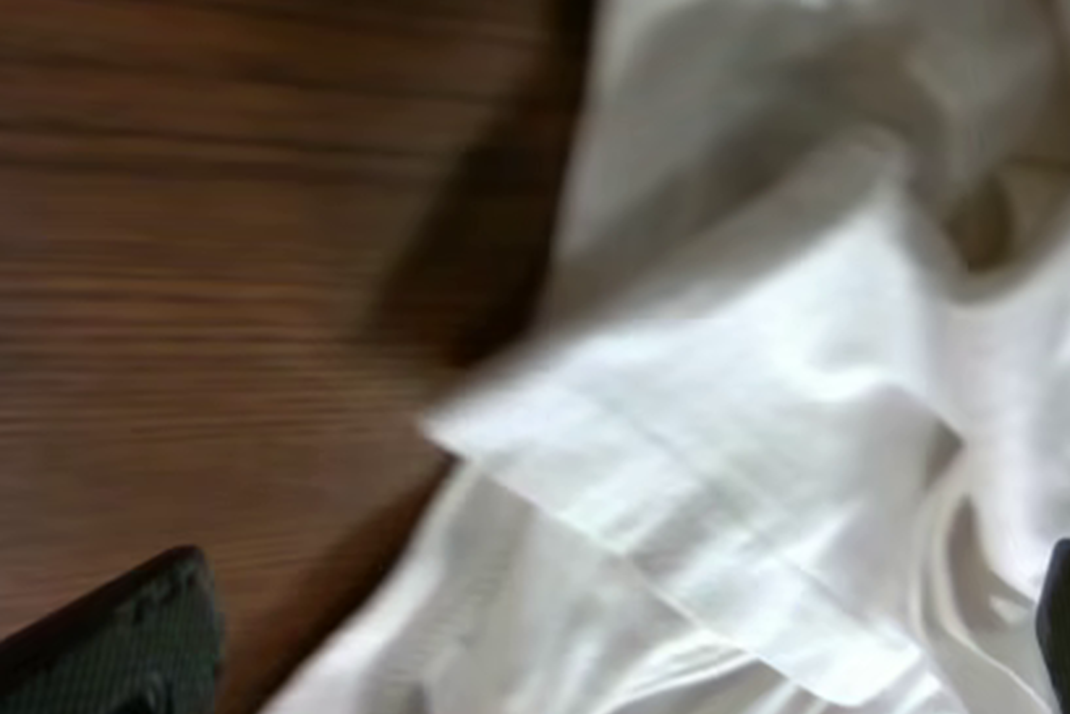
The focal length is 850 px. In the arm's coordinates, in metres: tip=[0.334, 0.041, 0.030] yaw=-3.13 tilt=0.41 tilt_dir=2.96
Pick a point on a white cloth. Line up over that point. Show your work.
White cloth: at (990, 304)
Where the gripper would land: (523, 383)
Offset right in the picture ≈ 0.088 m
Offset up in the picture ≈ -0.004 m
Picture right, in the arm's axes = (cos(yaw), sin(yaw)) = (cos(-3.13), sin(-3.13)) = (-1.000, -0.012)
Picture up, in the arm's axes = (-sin(yaw), cos(yaw)) = (0.012, -1.000)
Move = offset right × picture right + offset up × picture up = 0.088 × (-1.000, -0.012) + (-0.004) × (0.012, -1.000) = (-0.088, 0.003) m
Goal = tip + move = (0.334, 0.041) + (-0.088, 0.003) = (0.246, 0.044) m
Length of the move = √((-0.088)² + 0.003²) = 0.088 m
Lined up to begin with (within 0.02 m)? 0.088 ≥ 0.02, so no
